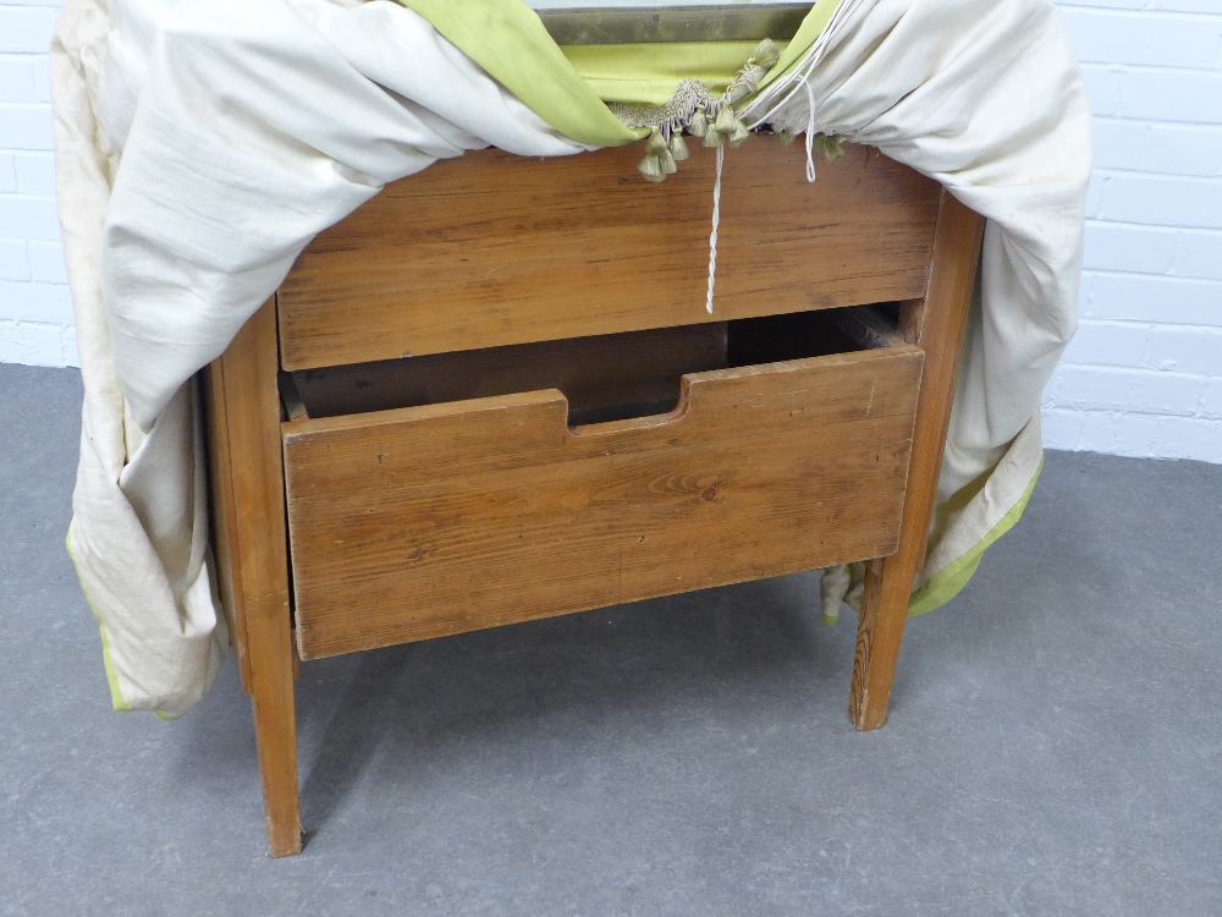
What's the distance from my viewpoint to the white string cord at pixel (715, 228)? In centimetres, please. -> The camera is 191.7 centimetres from the white string cord at pixel (715, 228).
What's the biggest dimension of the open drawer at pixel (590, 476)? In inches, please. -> I'd guess 26.0 inches.
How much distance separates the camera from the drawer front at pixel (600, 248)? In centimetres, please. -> It's about 189.3 centimetres away.
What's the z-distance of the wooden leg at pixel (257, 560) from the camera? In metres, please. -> Approximately 1.920 metres.
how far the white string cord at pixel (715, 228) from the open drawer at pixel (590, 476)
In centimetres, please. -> ~28.4 centimetres
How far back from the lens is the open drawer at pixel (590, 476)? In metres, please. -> Around 1.982 metres.
